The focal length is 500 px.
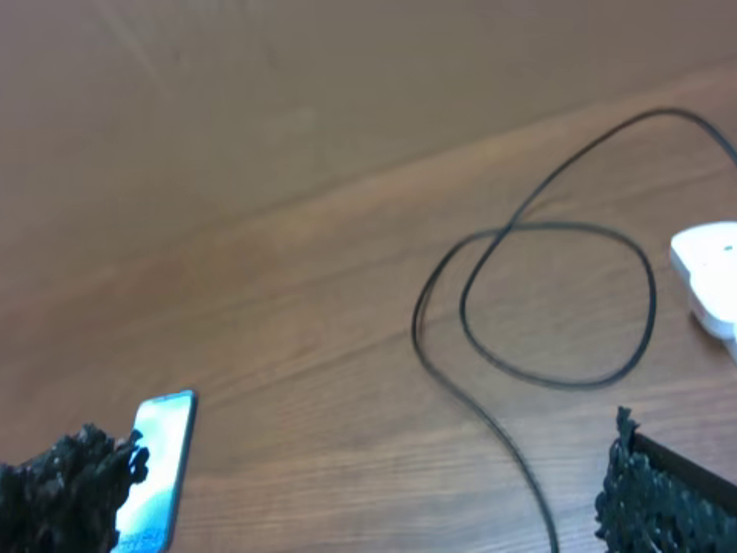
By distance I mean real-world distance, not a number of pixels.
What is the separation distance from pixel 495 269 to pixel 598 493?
22.6 cm

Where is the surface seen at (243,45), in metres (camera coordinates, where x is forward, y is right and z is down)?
(0.555, -0.140, -0.259)

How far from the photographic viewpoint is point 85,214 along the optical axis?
721 mm

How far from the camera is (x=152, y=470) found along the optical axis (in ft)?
1.64

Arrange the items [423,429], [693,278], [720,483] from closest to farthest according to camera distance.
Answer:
1. [720,483]
2. [693,278]
3. [423,429]

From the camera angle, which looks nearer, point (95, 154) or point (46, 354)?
point (95, 154)

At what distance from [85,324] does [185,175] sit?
26.3 centimetres

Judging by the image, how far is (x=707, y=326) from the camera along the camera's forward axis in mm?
364

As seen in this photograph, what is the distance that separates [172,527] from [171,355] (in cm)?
21.0

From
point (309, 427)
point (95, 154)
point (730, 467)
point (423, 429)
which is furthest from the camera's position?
point (95, 154)

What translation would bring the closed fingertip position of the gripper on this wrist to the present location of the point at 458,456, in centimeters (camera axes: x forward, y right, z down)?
(31.0, 7.3, 11.2)

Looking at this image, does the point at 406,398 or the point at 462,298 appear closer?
the point at 406,398

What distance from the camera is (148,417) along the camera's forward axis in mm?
548

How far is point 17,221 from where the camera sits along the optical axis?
0.73 metres

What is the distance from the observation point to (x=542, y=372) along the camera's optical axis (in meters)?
0.42

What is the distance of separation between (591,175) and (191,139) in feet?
1.59

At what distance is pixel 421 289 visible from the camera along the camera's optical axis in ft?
1.73

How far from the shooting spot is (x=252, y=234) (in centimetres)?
70.1

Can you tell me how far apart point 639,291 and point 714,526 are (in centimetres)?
41.5

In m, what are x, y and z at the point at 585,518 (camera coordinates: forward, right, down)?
(0.346, 0.152, 0.169)

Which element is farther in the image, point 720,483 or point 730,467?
point 730,467

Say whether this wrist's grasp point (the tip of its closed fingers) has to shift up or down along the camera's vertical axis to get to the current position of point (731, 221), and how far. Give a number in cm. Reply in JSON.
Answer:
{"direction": "up", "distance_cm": 8.3}

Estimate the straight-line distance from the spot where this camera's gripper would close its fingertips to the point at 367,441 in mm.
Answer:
366

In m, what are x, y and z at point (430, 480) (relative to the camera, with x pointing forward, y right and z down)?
(0.402, 0.050, 0.164)

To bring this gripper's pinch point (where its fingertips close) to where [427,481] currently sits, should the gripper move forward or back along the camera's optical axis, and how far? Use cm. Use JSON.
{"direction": "forward", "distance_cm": 30.7}

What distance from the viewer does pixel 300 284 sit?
60.0 centimetres

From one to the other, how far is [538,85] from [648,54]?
0.419ft
